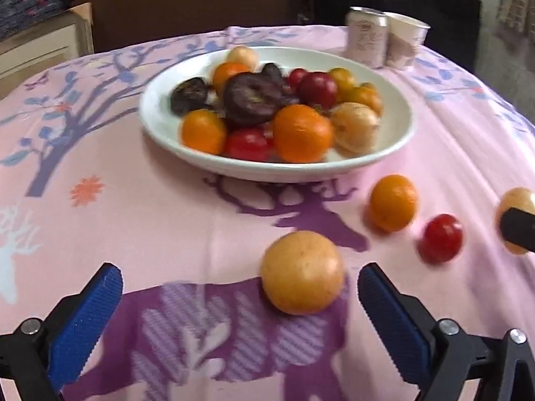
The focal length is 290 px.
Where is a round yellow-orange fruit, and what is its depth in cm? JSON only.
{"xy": [302, 272], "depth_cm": 12.5}
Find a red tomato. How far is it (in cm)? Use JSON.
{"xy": [442, 237], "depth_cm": 14.1}
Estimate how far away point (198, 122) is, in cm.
19.5
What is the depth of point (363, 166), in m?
0.170
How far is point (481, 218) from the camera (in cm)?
16.8
